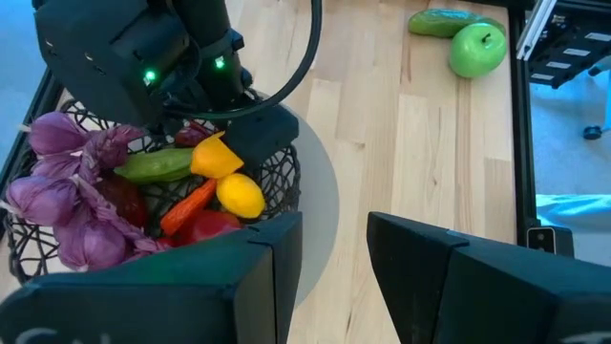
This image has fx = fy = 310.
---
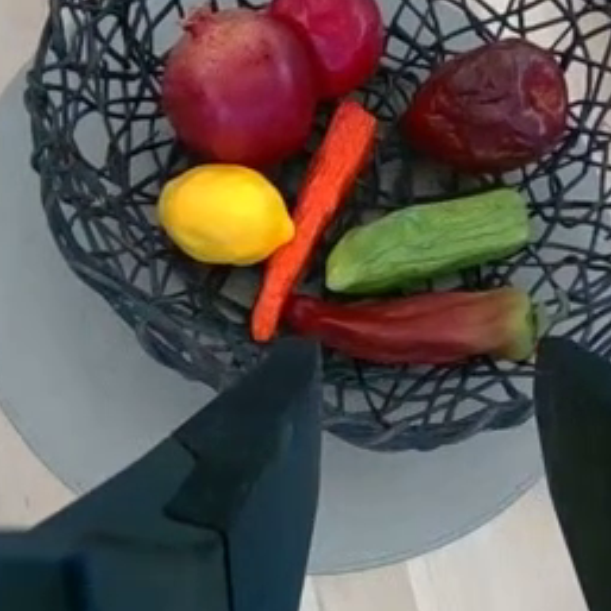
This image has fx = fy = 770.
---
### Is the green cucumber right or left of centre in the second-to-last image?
left

